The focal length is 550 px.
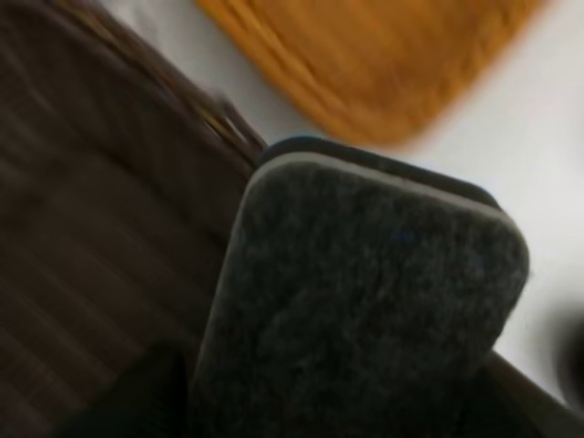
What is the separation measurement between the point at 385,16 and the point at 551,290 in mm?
167

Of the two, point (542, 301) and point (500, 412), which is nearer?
point (500, 412)

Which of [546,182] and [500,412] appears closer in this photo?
[500,412]

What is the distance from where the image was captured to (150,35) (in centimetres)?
32.9

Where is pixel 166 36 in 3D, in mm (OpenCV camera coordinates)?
(-77, -109, 328)

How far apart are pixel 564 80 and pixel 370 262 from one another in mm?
268

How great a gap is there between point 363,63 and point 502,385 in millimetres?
230

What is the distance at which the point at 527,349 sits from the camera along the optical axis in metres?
0.28

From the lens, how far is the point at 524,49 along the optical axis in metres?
0.31

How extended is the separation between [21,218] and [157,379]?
22.8 centimetres

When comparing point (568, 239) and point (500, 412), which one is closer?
point (500, 412)

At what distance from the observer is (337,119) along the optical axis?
0.29m

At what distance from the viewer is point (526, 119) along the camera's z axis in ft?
0.98

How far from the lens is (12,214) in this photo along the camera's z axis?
0.955 ft

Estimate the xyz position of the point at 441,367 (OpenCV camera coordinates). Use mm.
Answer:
(24, 24, 92)

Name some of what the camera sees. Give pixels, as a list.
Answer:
- black eraser block (365,302)

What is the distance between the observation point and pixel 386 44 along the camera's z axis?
298mm

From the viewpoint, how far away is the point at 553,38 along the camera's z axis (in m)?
0.31
